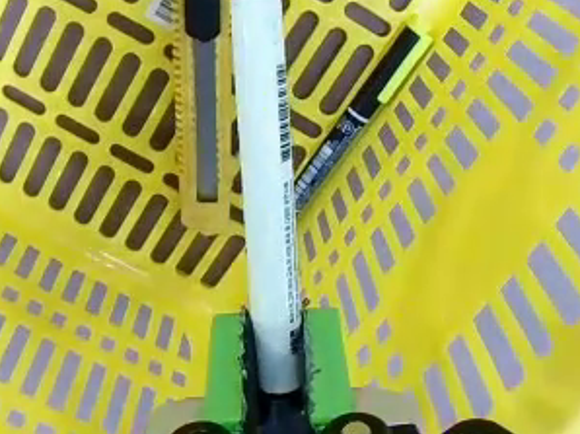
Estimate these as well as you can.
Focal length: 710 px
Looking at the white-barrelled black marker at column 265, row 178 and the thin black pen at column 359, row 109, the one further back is the thin black pen.
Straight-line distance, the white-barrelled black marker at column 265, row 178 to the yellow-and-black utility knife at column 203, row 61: 16.1 centimeters.
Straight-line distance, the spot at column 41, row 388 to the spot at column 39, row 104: 12.4 centimeters.
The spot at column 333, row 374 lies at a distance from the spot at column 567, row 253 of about 8.0 centimeters.
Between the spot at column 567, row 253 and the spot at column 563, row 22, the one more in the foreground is the spot at column 567, row 253.
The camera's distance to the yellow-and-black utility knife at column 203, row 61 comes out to 27.9 centimeters.
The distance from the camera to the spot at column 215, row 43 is 27.6 centimeters.
